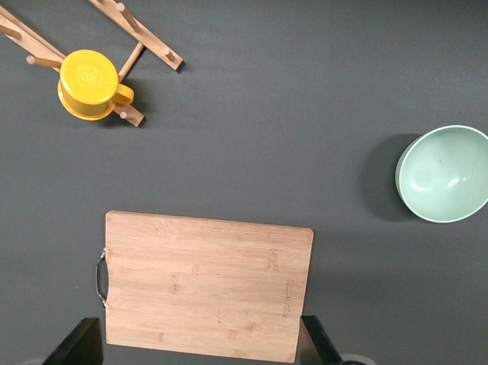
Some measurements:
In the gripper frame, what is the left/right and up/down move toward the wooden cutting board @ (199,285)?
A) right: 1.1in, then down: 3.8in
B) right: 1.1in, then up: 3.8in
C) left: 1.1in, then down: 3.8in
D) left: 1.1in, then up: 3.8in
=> C)
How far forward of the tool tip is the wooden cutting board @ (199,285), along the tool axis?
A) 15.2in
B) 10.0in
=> A)
